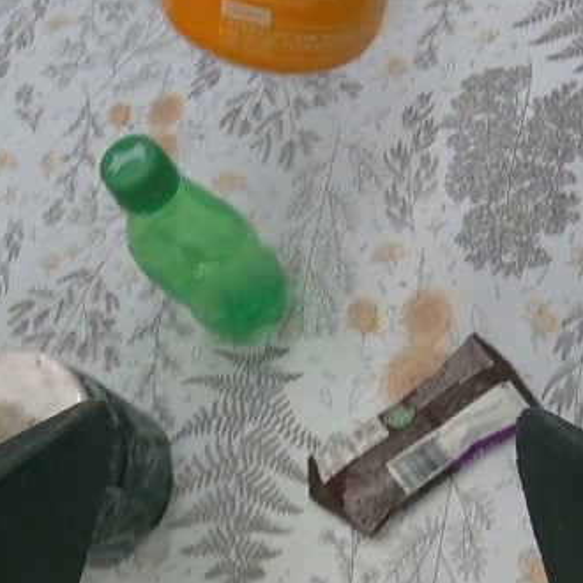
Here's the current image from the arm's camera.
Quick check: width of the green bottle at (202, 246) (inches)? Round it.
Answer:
roughly 2 in
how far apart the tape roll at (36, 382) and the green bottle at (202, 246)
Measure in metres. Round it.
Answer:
Roughly 0.11 m.
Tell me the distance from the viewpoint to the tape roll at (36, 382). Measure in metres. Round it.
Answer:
0.34 m.
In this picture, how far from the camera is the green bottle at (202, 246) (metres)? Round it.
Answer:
Estimated at 0.34 m.
